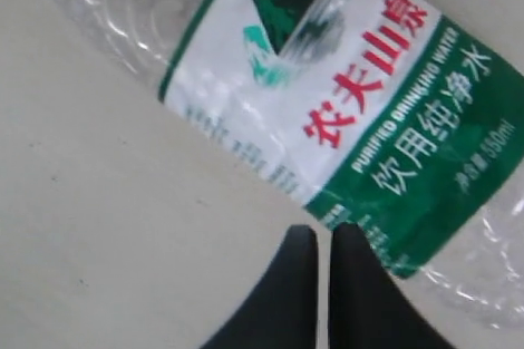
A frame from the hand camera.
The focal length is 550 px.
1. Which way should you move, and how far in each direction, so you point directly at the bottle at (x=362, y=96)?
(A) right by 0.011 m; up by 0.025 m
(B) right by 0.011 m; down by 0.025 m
(A)
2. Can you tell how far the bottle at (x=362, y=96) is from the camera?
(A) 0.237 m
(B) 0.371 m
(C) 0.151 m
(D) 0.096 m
(C)
